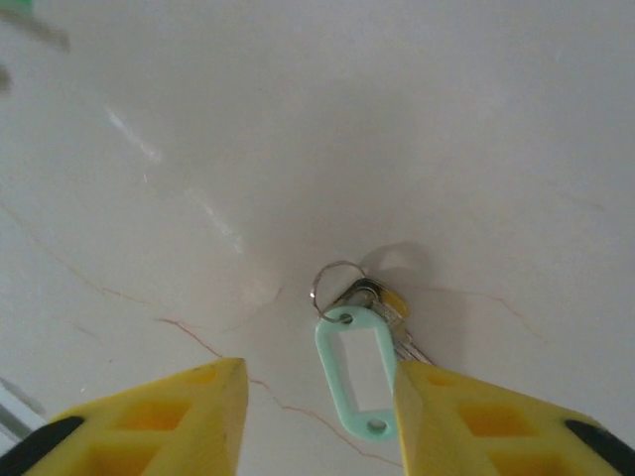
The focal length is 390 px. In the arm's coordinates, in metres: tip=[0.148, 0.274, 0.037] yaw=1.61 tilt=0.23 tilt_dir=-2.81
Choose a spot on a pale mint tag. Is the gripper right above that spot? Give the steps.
Pale mint tag: pixel (357, 372)
Where the gripper would land: (326, 329)
Gap right in the image ≈ 0.010 m
Gap up in the image ≈ -0.014 m
Image right, in the arm's axes = (cos(yaw), sin(yaw)) = (cos(1.61), sin(1.61)) = (-0.039, 0.999)
Image up, in the arm's axes = (-sin(yaw), cos(yaw)) = (-0.999, -0.039)
Move = gap right · image right + gap up · image up = 0.010 · (-0.039, 0.999) + (-0.014) · (-0.999, -0.039) = (0.014, 0.011) m
New position = tip + move = (0.148, 0.274) + (0.014, 0.011) = (0.162, 0.285) m
Distance to move = √(0.014² + 0.011²) = 0.018 m
Lined up (within 0.02 m)? 0.018 < 0.02, so yes
